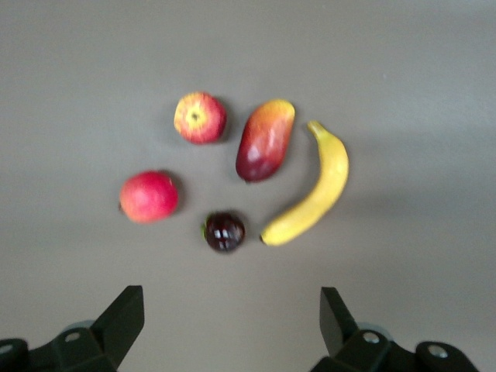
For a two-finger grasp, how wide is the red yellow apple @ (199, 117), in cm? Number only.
6.8
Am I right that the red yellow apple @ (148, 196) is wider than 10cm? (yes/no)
No.
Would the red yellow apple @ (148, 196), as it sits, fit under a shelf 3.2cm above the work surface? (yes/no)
No.
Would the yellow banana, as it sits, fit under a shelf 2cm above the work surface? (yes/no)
No.
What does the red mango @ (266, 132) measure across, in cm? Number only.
6.2
